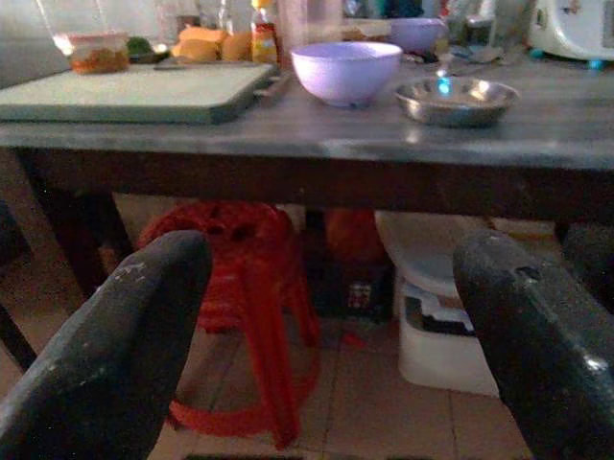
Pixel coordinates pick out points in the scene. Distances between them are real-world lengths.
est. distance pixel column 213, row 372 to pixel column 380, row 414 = 16.2 inches.
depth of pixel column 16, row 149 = 19.1 inches.
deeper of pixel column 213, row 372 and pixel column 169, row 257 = Pixel column 213, row 372.
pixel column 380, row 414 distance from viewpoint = 34.5 inches.
